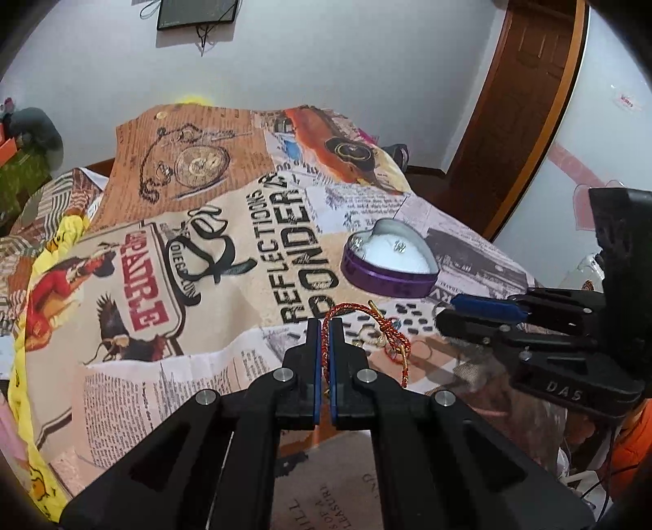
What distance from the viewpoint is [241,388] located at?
14.9 cm

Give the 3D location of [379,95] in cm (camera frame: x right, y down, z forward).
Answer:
(34.7, -109.5, 135.2)

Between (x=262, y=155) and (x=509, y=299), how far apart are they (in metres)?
0.488

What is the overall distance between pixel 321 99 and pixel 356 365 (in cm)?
155.5

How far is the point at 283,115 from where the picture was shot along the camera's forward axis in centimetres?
70.9

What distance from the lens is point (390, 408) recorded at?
63 mm

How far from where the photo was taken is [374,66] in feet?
3.850

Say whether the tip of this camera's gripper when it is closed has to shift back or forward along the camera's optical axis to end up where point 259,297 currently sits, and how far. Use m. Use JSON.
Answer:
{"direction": "forward", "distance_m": 0.076}

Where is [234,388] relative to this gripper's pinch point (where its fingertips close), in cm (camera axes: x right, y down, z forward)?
(-6.4, 5.3, 2.0)

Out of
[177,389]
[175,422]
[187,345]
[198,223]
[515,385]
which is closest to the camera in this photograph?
[175,422]

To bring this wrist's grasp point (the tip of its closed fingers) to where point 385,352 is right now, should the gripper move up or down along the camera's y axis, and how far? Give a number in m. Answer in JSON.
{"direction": "down", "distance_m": 0.038}

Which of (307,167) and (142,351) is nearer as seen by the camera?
(142,351)

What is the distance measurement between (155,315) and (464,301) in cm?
26.2

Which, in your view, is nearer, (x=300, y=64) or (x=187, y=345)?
(x=187, y=345)

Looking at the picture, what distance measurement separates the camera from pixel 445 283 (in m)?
0.265

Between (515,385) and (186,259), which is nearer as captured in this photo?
(515,385)

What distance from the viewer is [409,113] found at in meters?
1.521

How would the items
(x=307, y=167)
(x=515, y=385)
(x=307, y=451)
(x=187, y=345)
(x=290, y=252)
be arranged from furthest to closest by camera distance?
1. (x=307, y=167)
2. (x=290, y=252)
3. (x=187, y=345)
4. (x=307, y=451)
5. (x=515, y=385)

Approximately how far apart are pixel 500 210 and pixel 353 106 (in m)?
1.074

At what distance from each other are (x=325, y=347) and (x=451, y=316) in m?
0.088

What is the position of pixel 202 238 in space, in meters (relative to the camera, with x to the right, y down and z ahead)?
(-0.149, -0.029, 0.275)

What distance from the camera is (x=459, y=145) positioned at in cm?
176.7

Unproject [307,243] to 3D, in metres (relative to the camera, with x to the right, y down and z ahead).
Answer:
(-0.022, -0.022, 0.279)

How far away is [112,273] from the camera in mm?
196

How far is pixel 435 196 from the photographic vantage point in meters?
1.818

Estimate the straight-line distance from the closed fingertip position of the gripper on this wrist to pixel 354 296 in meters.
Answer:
0.112

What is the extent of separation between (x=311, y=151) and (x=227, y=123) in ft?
0.810
